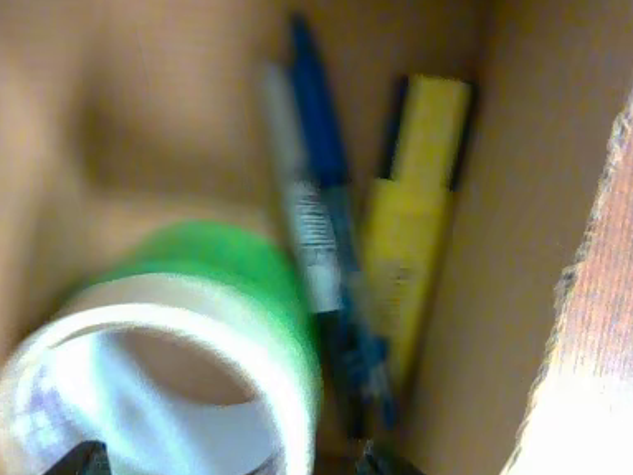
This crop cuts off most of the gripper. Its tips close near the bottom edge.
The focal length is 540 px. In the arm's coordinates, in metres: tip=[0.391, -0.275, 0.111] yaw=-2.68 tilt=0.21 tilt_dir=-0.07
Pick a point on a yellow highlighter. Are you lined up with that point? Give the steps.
Yellow highlighter: pixel (409, 212)
Going straight down, the gripper lands at: (278, 335)
Gap right in the image ≈ 0.037 m
Gap up in the image ≈ 0.024 m
Image right, in the arm's axes = (cos(yaw), sin(yaw)) = (cos(-2.68), sin(-2.68)) = (-0.895, -0.445)
Image up, in the arm's axes = (-sin(yaw), cos(yaw)) = (0.445, -0.895)
Move = gap right × image right + gap up × image up = 0.037 × (-0.895, -0.445) + 0.024 × (0.445, -0.895) = (-0.022, -0.038) m
Goal = tip + move = (0.391, -0.275) + (-0.022, -0.038) = (0.369, -0.313) m
Distance to move = √((-0.022)² + (-0.038)²) = 0.044 m
Lined up (within 0.02 m)? 0.044 ≥ 0.02, so no
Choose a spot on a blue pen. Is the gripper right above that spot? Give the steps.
Blue pen: pixel (328, 161)
Going straight down, the gripper lands at: (278, 335)
Gap right in the image ≈ 0.009 m
Gap up in the image ≈ 0.040 m
Image right, in the arm's axes = (cos(yaw), sin(yaw)) = (cos(-2.68), sin(-2.68)) = (-0.895, -0.445)
Image up, in the arm's axes = (-sin(yaw), cos(yaw)) = (0.445, -0.895)
Move = gap right × image right + gap up × image up = 0.009 × (-0.895, -0.445) + 0.040 × (0.445, -0.895) = (0.010, -0.040) m
Goal = tip + move = (0.391, -0.275) + (0.010, -0.040) = (0.401, -0.315) m
Distance to move = √(0.010² + (-0.040)²) = 0.041 m
Lined up (within 0.02 m)? 0.041 ≥ 0.02, so no
